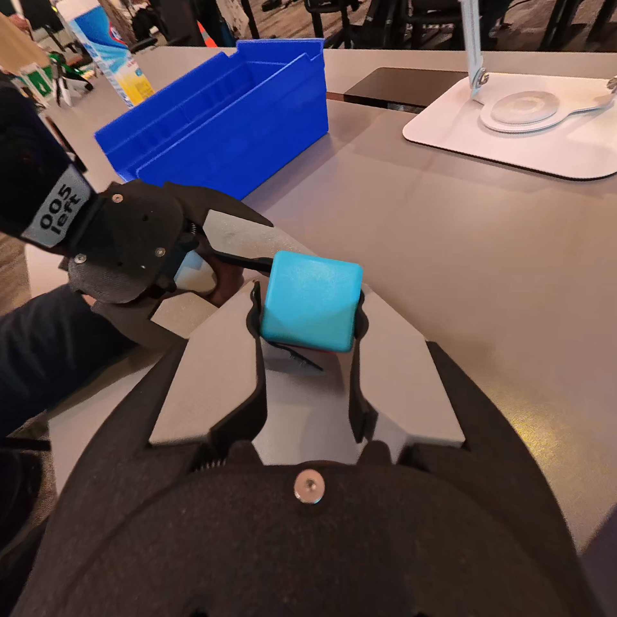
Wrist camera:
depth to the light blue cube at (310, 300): 114 millimetres.
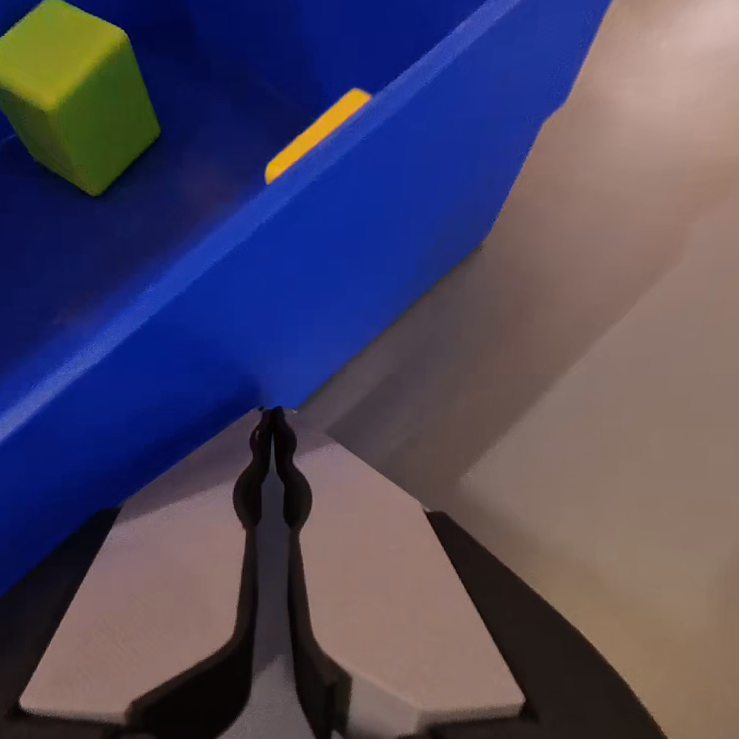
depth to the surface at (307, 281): 111 millimetres.
